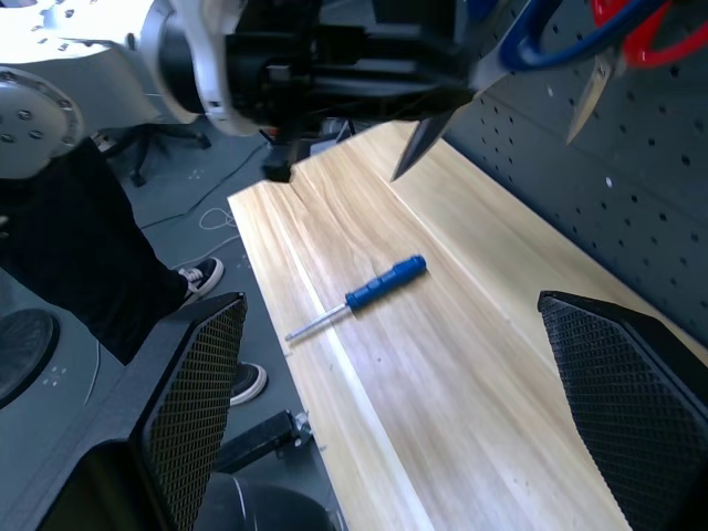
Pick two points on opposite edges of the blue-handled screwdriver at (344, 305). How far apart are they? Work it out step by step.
Actual size ~ 15.1 cm
Edge pixels: (286, 338), (424, 261)
Apparent size = sqrt((424 - 286)**2 + (338 - 261)**2) = 158 px
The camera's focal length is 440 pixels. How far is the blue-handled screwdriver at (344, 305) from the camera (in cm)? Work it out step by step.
Depth = focal length * actual size / apparent size = 440 * 15.1 / 158 = 42.1 cm
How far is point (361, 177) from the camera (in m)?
0.572
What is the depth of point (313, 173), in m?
0.610
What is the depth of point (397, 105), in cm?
18.5
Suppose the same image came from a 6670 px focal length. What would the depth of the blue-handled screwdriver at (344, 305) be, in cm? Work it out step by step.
Depth = focal length * actual size / apparent size = 6670 * 15.1 / 158 = 637.4 cm
